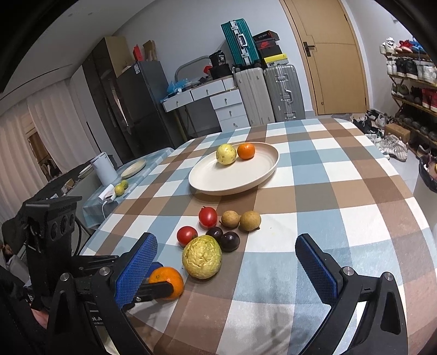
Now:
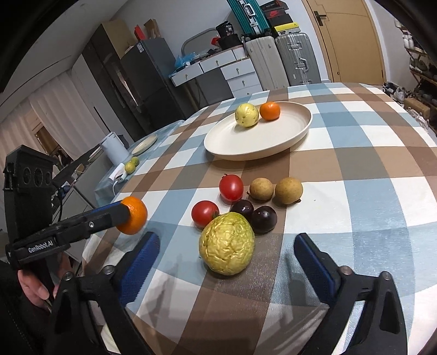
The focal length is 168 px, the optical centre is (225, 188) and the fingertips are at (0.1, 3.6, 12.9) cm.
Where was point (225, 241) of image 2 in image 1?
[200, 253]
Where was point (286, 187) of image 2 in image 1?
[247, 218]
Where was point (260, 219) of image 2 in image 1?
[227, 241]
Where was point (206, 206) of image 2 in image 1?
[188, 230]
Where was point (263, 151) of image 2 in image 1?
[236, 188]
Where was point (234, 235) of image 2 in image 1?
[206, 250]
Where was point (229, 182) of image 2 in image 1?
[206, 213]
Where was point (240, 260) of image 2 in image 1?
[210, 267]
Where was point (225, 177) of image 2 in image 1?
[203, 209]
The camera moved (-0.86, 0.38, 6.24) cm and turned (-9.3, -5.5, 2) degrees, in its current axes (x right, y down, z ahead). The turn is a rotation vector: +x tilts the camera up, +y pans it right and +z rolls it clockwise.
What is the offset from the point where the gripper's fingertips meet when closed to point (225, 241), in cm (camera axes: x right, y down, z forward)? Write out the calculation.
In image 1: (200, 253)
Lens distortion: too large to triangulate
Depth by eye ≈ 11.7 cm
Right of the camera = (x − centre x) × depth / focal length = (225 − 225) × 11.7 / 168 = 0.0 cm
Down from the camera = (y − centre y) × depth / focal length = (241 − 188) × 11.7 / 168 = 3.7 cm
Offset = (right, down, depth) − fingertips = (0.0, 3.7, 11.7) − (0.1, 3.6, 12.9) = (-0.1, 0.1, -1.2) cm
If I closed now, would that point be between the fingertips? yes
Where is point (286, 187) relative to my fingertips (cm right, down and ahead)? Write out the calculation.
In image 1: (247, 218)
Lens distortion: too large to triangulate
Depth by eye ≈ 15.8 cm
Right of the camera ≈ 6.0 cm
Down from the camera ≈ -0.2 cm
Offset = (right, down, depth) − fingertips = (6.0, -0.2, 15.8) − (0.1, 3.6, 12.9) = (5.9, -3.8, 2.9) cm
If I closed now, would that point be between the fingertips? no
